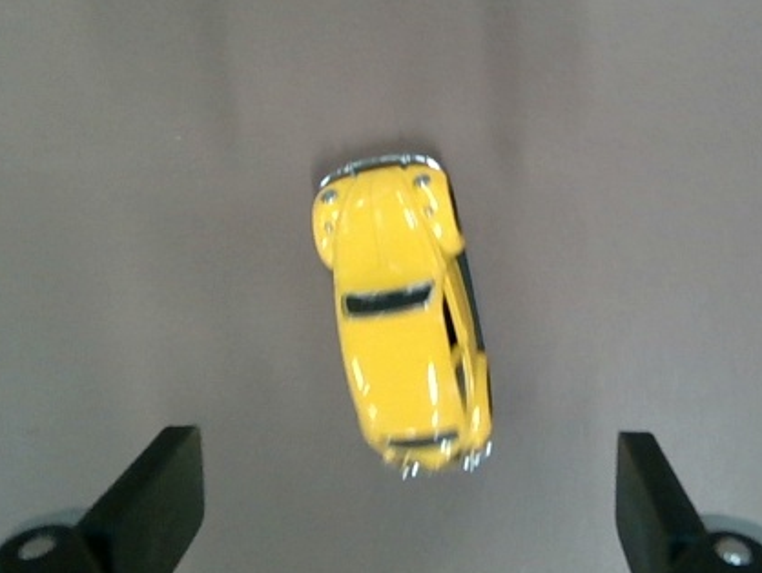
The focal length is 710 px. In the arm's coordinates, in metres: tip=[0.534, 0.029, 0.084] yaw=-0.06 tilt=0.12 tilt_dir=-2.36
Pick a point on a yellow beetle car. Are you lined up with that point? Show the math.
Yellow beetle car: at (403, 325)
Going straight down, the gripper lands at: (438, 353)
Gap right in the image ~ -0.011 m
Gap up in the image ~ 0.008 m
Image right, in the arm's axes = (cos(yaw), sin(yaw)) = (cos(-0.06), sin(-0.06)) = (0.998, -0.060)
Image up, in the arm's axes = (-sin(yaw), cos(yaw)) = (0.060, 0.998)
Move = gap right * image right + gap up * image up = -0.011 * (0.998, -0.060) + 0.008 * (0.060, 0.998) = (-0.010, 0.009) m
Goal = tip + move = (0.534, 0.029) + (-0.010, 0.009) = (0.524, 0.038) m
Distance to move = sqrt((-0.010)**2 + 0.009**2) = 0.013 m
Lined up (within 0.02 m)? 0.013 < 0.02, so yes
